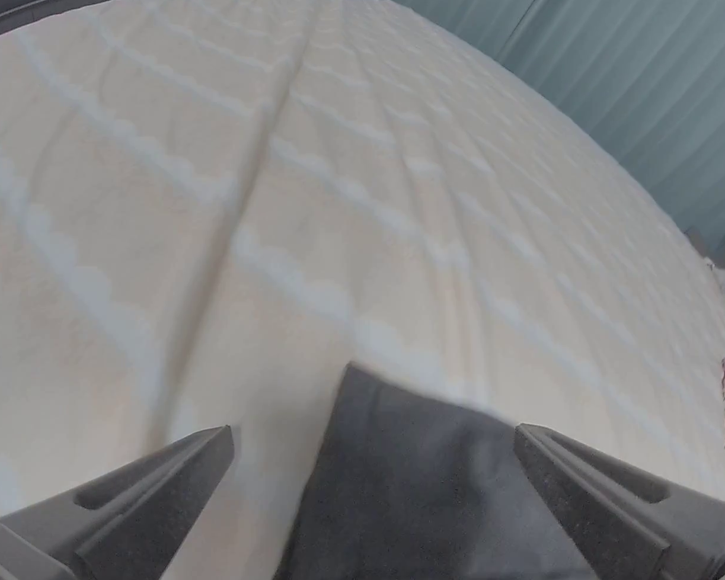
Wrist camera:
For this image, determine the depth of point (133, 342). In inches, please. About 4.0 inches.
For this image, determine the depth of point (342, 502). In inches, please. About 3.9 inches.
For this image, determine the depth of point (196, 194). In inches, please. About 5.8 inches.
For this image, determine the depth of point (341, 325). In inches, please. About 5.6 inches.
